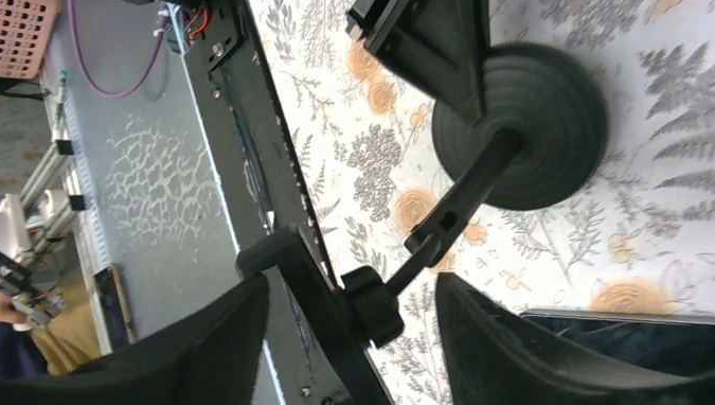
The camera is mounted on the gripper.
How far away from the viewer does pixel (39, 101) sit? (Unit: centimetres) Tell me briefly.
Along the camera's viewing axis, pixel (39, 101) is 208.3 centimetres out.
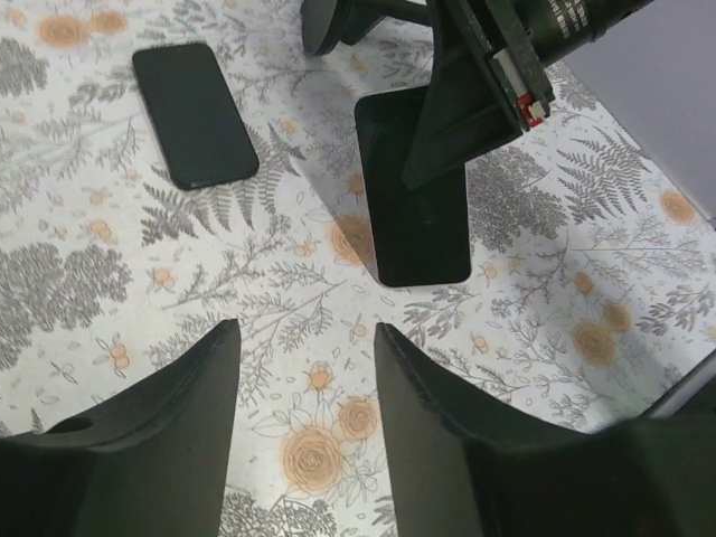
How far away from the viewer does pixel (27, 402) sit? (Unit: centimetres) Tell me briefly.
Along the camera's viewing axis, pixel (27, 402) is 27.4 centimetres out.
